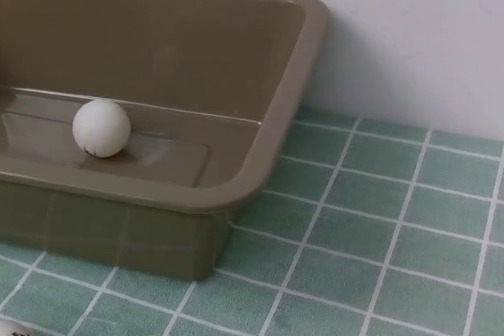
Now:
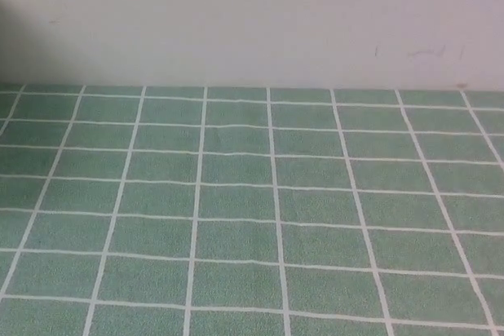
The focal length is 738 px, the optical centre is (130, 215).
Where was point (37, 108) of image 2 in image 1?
[373, 156]
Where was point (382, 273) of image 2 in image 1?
out of view
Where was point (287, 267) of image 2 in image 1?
out of view
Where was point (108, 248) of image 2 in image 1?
out of view
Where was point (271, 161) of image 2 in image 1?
out of view
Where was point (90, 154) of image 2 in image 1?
[435, 239]
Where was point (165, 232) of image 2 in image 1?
out of view
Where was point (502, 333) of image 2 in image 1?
out of view
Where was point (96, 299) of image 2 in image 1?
out of view
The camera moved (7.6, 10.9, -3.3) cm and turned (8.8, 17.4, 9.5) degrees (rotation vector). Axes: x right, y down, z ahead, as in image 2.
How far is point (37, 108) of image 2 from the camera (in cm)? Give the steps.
Same point in image 1: (373, 156)
Lens distortion: small
Without the rotation = (373, 156) rotated by (-8.8, -17.4, -9.5) degrees = (138, 251)
Parallax in y = 251 - 108 = 143 px
Pixels from centre = 251 - 215 = 36 px
Depth = (focal length × move down - pixels from centre × move ahead) / parallax = (738 × 10.9 - 36 × (-3.3)) / 143 = (8044.2 - (-118.8)) / 143 = 8163 / 143 = 57.1 cm
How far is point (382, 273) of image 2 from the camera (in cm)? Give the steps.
Same point in image 1: out of view, so can't triangulate
Depth by eye ≈ 39.8 cm
